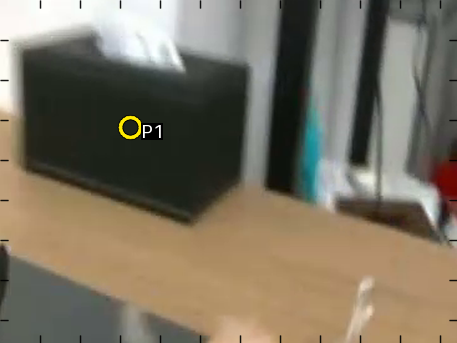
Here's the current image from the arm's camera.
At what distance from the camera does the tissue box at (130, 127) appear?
The tissue box at (130, 127) is at a depth of 563 mm.
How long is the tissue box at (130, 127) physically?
Lengthwise, the tissue box at (130, 127) comes in at around 226 mm.
